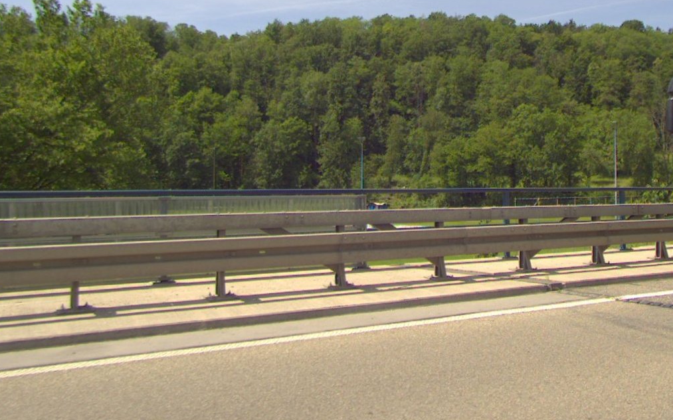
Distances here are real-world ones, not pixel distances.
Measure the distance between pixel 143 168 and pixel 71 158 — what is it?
407 cm

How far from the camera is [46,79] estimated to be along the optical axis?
2092 cm

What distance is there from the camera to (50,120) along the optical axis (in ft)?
69.1

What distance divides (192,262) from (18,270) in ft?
4.71

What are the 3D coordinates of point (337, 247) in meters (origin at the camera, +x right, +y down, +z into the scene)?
(0.03, 0.37, 7.04)

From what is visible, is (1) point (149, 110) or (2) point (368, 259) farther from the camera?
(1) point (149, 110)

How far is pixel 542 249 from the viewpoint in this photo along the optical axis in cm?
998

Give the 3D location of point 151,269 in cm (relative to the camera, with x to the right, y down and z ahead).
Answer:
(-167, 51, 619)

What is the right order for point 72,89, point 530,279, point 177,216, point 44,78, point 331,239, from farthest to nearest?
point 72,89, point 44,78, point 530,279, point 331,239, point 177,216

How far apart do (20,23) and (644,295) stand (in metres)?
22.5

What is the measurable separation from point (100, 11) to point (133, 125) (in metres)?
4.88

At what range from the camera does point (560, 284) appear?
24.8 feet

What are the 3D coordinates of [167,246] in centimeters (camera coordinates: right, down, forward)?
(-155, 31, 626)

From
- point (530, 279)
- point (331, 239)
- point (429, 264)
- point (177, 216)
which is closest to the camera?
point (177, 216)

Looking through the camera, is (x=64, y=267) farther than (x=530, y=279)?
No

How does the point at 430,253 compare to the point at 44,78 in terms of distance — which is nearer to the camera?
the point at 430,253

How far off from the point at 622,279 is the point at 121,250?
576 cm

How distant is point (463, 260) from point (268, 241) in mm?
3268

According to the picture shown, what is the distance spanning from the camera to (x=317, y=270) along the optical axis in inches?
313

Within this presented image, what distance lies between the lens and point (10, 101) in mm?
21605

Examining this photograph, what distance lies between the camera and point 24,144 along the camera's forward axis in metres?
24.4

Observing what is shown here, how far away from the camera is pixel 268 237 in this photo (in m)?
6.66

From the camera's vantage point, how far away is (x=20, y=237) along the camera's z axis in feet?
22.7
